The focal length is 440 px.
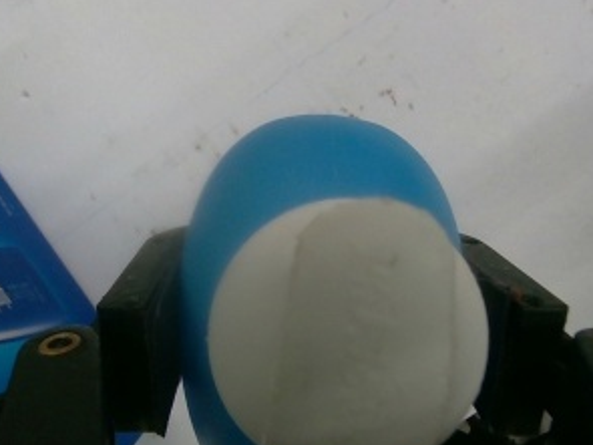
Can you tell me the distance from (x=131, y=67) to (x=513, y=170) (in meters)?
0.31

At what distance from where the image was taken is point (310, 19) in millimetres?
347

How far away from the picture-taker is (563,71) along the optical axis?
34.7 cm

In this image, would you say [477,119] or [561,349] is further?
[477,119]

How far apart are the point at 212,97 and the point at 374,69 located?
129 mm

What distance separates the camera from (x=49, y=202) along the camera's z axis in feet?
1.12

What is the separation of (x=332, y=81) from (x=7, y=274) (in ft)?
0.88

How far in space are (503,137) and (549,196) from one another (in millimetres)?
57

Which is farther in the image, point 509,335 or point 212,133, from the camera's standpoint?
point 212,133

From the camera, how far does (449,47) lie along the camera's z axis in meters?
0.35

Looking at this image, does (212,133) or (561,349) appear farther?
(212,133)

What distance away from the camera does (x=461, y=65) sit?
0.35 meters

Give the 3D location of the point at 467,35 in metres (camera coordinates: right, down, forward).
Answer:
(0.131, -0.144, 0.347)

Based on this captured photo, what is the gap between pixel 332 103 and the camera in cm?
34.5

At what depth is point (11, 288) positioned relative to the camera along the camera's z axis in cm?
26.0

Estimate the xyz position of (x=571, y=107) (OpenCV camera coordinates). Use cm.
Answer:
(21.0, -8.7, 34.7)

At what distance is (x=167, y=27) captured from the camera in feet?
1.13

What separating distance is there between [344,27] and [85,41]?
0.21m

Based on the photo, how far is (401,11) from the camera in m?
0.35

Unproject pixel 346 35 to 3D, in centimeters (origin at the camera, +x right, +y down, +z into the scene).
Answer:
(3.9, -14.6, 34.7)

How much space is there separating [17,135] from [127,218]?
0.12 metres
